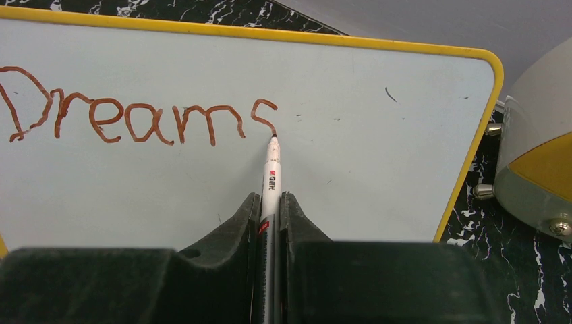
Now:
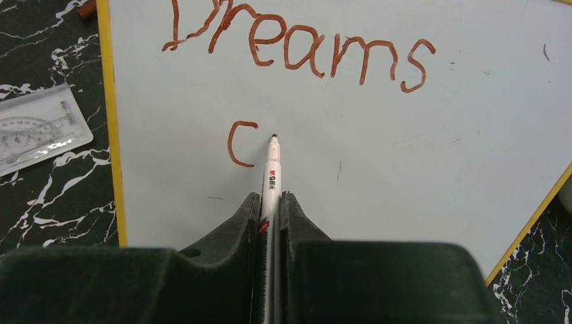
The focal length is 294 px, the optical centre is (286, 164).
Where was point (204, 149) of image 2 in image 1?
[82, 220]
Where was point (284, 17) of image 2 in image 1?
[118, 98]
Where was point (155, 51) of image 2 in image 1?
[5, 143]
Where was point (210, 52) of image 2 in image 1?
[57, 137]
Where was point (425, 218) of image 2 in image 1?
hidden
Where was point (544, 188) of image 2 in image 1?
[435, 214]
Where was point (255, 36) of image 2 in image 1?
[95, 119]
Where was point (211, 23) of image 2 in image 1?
[49, 113]
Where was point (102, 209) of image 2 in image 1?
hidden
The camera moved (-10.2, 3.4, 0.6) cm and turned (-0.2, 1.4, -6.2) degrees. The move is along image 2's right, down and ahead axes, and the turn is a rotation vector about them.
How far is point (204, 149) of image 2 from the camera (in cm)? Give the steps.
Match in image 1: (82, 220)
Lens distortion: small
Corrected for the turn = (82, 220) rotated by (0.2, -1.4, 6.2) degrees = (66, 197)
Parallax in x = 66 - 204 = -138 px
Pixels from centre = 66 - 286 = -220 px
Depth = (focal length * move right - pixels from centre * move ahead) / parallax = (294 * (-10.2) - (-220) * 0.6) / (-138) = (-2998.8 - (-132)) / (-138) = -2866.8 / (-138) = 20.8 cm
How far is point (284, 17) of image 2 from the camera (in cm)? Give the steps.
Match in image 1: (118, 98)
Lens distortion: small
Corrected for the turn = (118, 98) rotated by (0.2, -1.4, 6.2) degrees = (117, 78)
Parallax in x = 117 - 284 = -167 px
Pixels from centre = 117 - 286 = -169 px
Depth = (focal length * move right - pixels from centre * move ahead) / parallax = (294 * (-10.2) - (-169) * 0.6) / (-167) = (-2998.8 - (-101.4)) / (-167) = -2897.4 / (-167) = 17.3 cm
